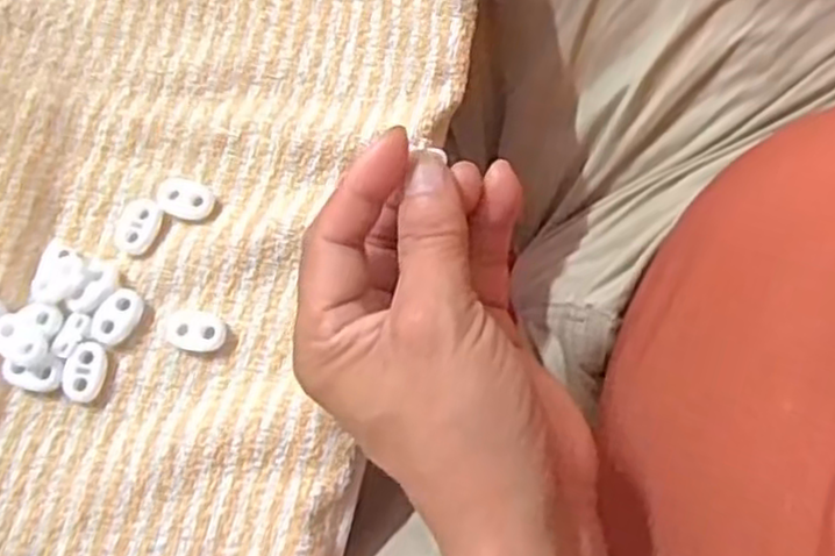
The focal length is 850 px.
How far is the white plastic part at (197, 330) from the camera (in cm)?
32.7
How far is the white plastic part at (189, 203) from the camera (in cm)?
34.1
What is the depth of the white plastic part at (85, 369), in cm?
32.4
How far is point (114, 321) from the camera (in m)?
0.33
